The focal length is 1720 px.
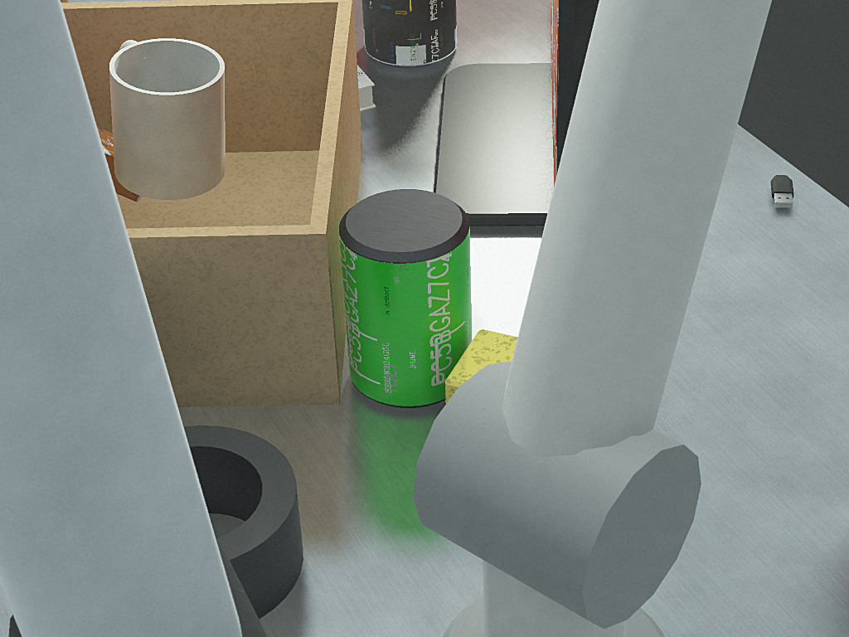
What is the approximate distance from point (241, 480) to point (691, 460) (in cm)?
28.6

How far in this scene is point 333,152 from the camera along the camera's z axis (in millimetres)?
1013

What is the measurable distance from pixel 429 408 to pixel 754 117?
2.082ft

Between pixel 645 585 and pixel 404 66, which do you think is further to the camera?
pixel 404 66

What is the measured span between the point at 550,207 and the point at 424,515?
0.487ft

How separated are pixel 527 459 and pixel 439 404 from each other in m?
0.307

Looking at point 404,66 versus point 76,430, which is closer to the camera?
point 76,430

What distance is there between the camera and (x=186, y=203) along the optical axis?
1.194 m

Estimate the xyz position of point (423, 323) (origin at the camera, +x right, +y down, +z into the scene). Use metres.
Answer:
(-0.001, 0.003, 0.967)

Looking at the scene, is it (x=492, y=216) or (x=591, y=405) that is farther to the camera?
(x=492, y=216)

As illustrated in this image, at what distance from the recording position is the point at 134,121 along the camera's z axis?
42.18 inches

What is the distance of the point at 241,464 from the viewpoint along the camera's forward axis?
90.6cm

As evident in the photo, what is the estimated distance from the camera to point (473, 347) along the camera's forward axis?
986 millimetres

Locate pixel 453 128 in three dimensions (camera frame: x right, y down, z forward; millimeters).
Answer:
(21, -139, 1252)

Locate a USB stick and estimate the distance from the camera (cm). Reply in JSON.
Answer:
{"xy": [782, 192], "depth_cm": 117.2}

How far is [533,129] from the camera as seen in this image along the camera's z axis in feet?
4.088

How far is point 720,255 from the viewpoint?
1124mm

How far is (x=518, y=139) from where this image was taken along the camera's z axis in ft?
4.053
